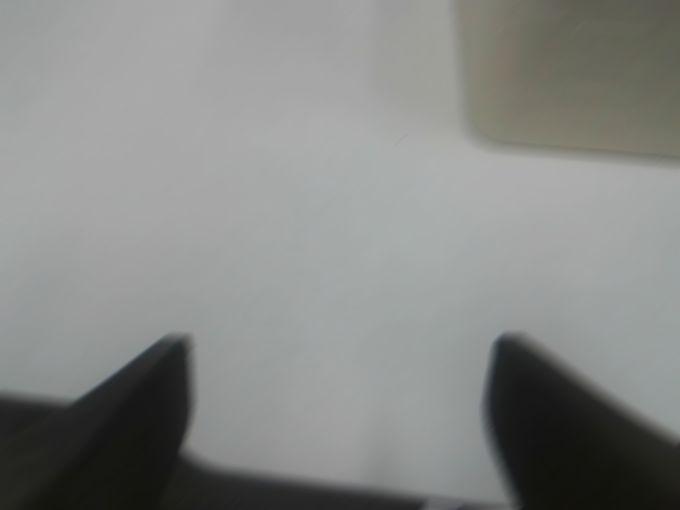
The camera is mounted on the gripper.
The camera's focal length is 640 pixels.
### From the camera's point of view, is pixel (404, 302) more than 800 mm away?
no

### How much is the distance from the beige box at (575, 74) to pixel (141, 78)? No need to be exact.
321 mm

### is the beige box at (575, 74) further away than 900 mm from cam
no

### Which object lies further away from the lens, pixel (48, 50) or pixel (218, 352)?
pixel (48, 50)

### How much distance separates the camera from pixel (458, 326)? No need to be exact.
388 mm

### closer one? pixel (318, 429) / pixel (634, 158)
pixel (318, 429)

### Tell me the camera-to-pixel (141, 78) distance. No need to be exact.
508 mm

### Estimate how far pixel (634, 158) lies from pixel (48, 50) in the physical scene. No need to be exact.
463 mm

